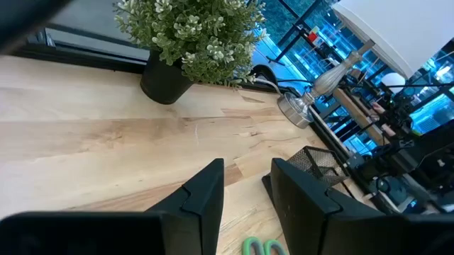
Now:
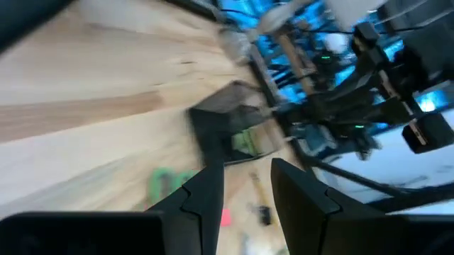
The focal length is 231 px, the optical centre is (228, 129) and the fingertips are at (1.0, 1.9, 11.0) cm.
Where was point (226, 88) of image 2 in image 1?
[299, 154]
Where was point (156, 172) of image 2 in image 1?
[247, 242]
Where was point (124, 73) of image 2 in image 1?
[209, 152]
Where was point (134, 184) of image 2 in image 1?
[230, 253]
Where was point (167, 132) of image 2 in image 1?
[249, 201]
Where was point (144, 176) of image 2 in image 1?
[236, 246]
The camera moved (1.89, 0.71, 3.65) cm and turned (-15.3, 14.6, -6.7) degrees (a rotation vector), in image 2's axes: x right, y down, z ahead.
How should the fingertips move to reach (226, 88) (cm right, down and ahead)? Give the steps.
In image 1: (299, 154)
Lens distortion: small
Corrected for the turn = (299, 154) rotated by (15.3, -14.6, 6.7) degrees = (238, 96)
Disparity in x = 238 - 226 = 12 px
Pixels from centre = 238 - 228 = 10 px
Depth = (focal length * move right - pixels from centre * move ahead) / disparity = (231 * 1.89 - 10 * 3.65) / 12 = (436.59 - 36.5) / 12 = 400.09 / 12 = 33.3 cm
Right of the camera = (x - centre x) * depth / focal length = (226 - 228) * 33.3 / 231 = -0.3 cm
Down from the camera = (y - centre y) * depth / focal length = (88 - 129) * 33.3 / 231 = -5.9 cm
Offset = (right, down, depth) - fingertips = (-0.3, -5.9, 33.3) - (1.0, 1.9, 11.0) = (-1.3, -7.8, 22.3) cm
Is that point where the fingertips would close? no
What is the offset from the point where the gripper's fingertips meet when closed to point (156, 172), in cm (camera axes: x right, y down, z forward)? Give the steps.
In image 1: (247, 242)
Lens distortion: small
Corrected for the turn = (247, 242) rotated by (15.3, -14.6, 6.7) degrees = (179, 172)
Disparity in x = 179 - 156 = 23 px
Pixels from centre = 179 - 228 = -49 px
Depth = (focal length * move right - pixels from centre * move ahead) / disparity = (231 * 1.89 - (-49) * 3.65) / 23 = (436.59 - (-178.85)) / 23 = 615.44 / 23 = 26.8 cm
Right of the camera = (x - centre x) * depth / focal length = (156 - 228) * 26.8 / 231 = -8.4 cm
Down from the camera = (y - centre y) * depth / focal length = (172 - 129) * 26.8 / 231 = 5.0 cm
Offset = (right, down, depth) - fingertips = (-8.4, 5.0, 26.8) - (1.0, 1.9, 11.0) = (-9.4, 3.1, 15.8) cm
Is that point where the fingertips would close? no
